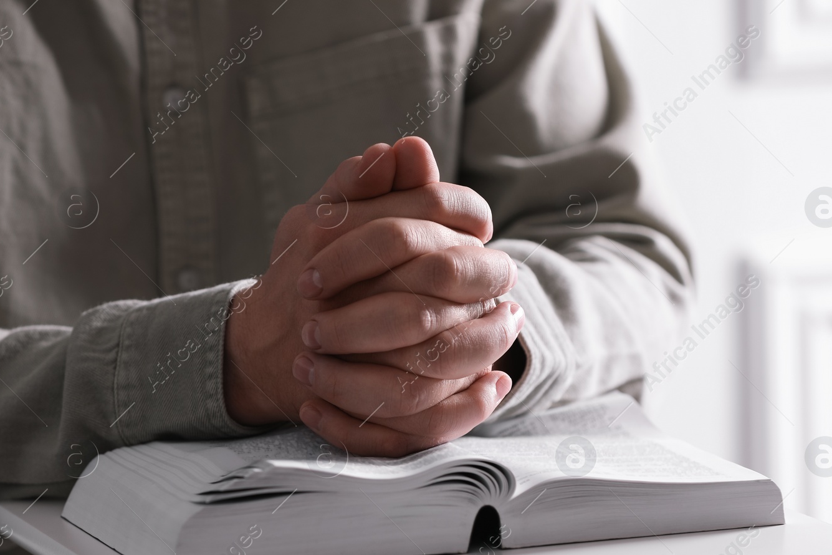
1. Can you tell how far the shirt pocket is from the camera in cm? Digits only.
61.7
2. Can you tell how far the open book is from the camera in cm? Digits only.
35.5
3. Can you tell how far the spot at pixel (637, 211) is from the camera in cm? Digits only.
60.6
